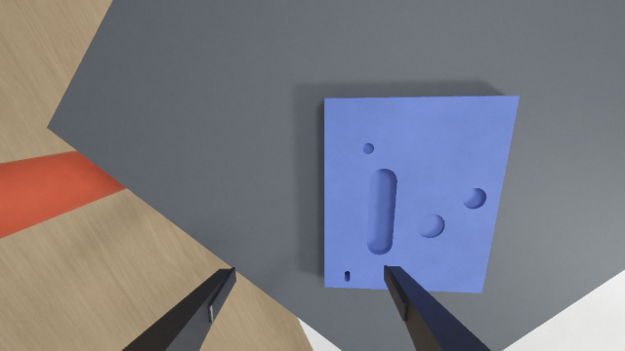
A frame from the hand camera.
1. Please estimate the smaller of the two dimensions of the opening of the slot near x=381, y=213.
1.0 inches
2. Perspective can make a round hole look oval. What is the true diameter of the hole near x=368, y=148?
0.4 inches
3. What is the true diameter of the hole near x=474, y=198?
0.8 inches
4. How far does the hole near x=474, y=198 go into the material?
0.2 inches
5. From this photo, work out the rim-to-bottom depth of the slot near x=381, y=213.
0.3 inches
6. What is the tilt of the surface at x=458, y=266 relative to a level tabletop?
0 deg
